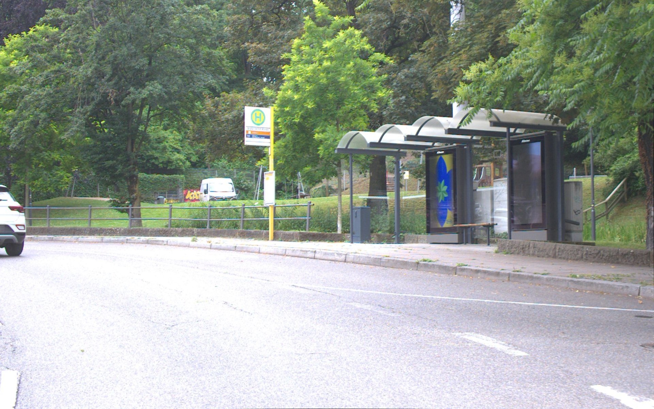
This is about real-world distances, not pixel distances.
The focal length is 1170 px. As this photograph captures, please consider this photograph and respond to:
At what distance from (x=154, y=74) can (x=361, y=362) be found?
98.3ft

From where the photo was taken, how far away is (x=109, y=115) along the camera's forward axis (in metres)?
40.4

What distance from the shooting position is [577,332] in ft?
39.4

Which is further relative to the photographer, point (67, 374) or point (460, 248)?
point (460, 248)

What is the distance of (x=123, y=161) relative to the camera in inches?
1532

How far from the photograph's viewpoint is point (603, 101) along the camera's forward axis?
17.4 m

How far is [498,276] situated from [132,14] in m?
23.5

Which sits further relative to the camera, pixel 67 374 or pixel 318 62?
pixel 318 62

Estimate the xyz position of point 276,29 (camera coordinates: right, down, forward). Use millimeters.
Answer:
(-1843, -6457, 44475)

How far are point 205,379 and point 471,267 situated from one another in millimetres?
10304

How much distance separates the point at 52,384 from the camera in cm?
916

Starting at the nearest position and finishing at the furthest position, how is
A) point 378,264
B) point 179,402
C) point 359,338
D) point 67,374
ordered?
1. point 179,402
2. point 67,374
3. point 359,338
4. point 378,264

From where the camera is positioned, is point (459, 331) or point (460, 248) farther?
point (460, 248)

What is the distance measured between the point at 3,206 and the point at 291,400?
52.5 feet

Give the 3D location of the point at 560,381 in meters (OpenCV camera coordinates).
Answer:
(1.85, 1.41, 9.14)

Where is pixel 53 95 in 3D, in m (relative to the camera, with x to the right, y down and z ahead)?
(-8.85, -3.41, 38.08)

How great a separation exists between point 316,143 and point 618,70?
827 inches

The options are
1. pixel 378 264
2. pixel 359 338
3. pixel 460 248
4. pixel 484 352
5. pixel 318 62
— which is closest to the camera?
pixel 484 352

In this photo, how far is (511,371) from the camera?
9628 mm

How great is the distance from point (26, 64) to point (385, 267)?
27.3m

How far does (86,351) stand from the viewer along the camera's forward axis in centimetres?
1084

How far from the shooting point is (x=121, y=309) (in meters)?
14.1

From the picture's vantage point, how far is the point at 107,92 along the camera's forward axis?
3876 cm
